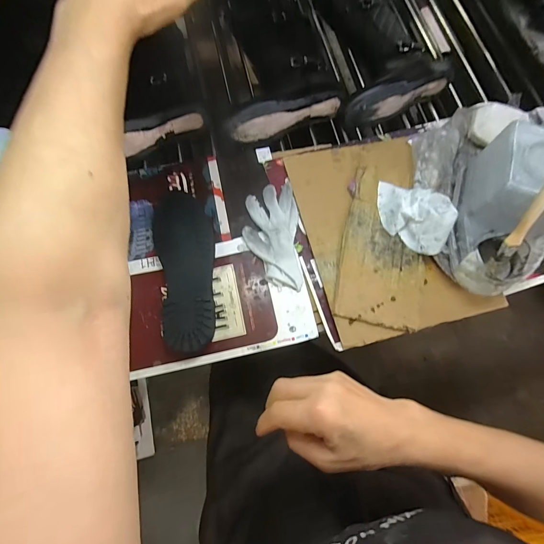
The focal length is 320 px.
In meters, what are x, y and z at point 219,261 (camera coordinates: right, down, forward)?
(-0.079, -0.015, 0.476)

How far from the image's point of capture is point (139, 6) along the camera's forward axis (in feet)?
0.773

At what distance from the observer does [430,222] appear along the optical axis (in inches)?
17.70

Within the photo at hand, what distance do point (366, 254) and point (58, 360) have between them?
41.2 cm

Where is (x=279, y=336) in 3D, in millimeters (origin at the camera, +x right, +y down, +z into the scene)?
(11, 90, 437)

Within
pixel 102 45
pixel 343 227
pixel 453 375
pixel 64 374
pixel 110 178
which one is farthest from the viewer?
pixel 453 375

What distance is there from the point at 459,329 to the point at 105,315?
130.7 cm

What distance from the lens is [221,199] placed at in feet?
1.672

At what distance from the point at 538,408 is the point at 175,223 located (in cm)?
137.8

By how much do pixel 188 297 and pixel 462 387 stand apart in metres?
1.140

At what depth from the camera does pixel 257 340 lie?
439 millimetres

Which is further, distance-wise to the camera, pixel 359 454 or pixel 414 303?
pixel 414 303

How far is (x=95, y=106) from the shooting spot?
190 mm

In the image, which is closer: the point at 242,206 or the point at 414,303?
the point at 414,303

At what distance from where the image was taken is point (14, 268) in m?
0.134

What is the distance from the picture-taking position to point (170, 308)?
427mm

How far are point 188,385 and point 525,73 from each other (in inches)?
49.90

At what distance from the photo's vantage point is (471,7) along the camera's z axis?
0.785 meters

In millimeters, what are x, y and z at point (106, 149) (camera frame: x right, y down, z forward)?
(-97, -72, 185)

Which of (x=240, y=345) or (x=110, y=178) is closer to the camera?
(x=110, y=178)

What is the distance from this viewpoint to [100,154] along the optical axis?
7.11 inches

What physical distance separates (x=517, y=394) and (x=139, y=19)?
1451 millimetres

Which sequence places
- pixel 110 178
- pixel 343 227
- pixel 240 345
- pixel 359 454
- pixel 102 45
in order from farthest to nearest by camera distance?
pixel 343 227 > pixel 240 345 > pixel 359 454 > pixel 102 45 > pixel 110 178
